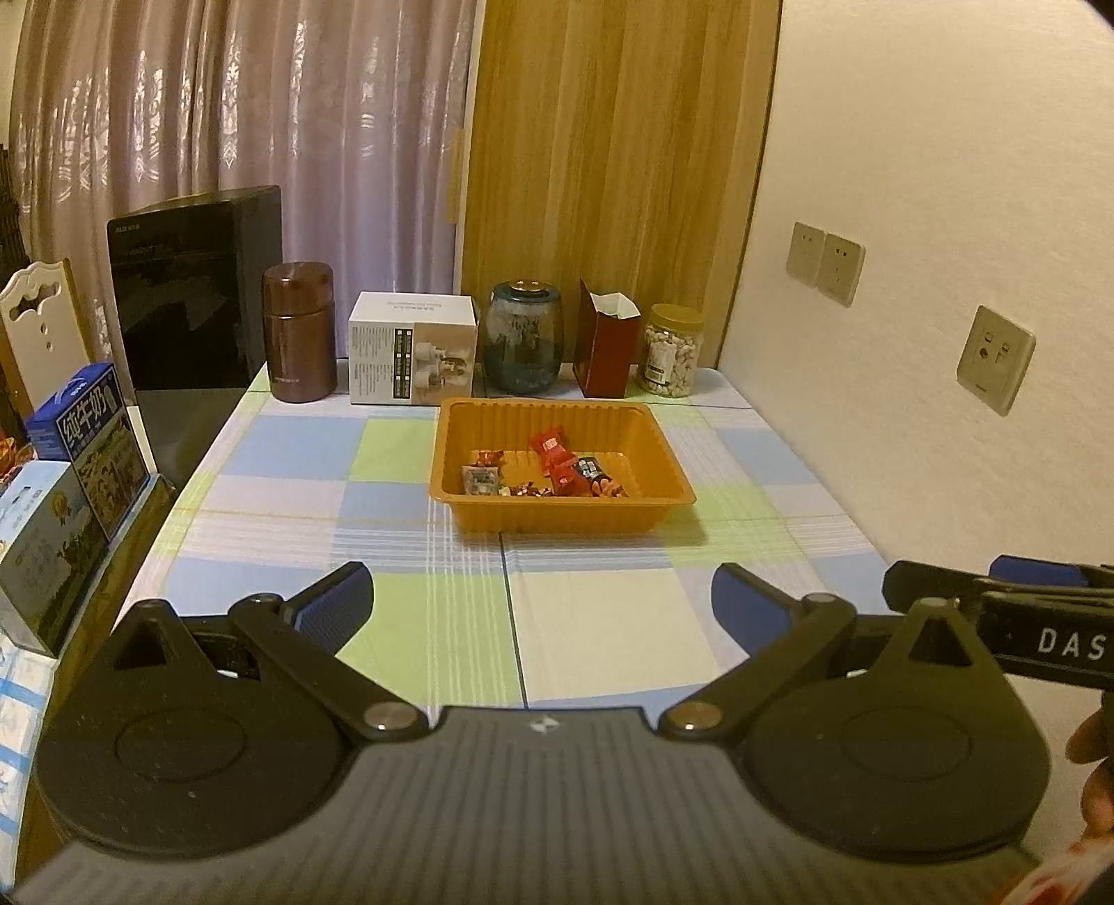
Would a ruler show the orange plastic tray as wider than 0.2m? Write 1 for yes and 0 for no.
1

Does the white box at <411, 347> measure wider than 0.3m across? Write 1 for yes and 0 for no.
0

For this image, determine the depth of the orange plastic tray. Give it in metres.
It's roughly 0.697m from the lens.

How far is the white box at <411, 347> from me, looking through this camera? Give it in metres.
0.712m from the camera.

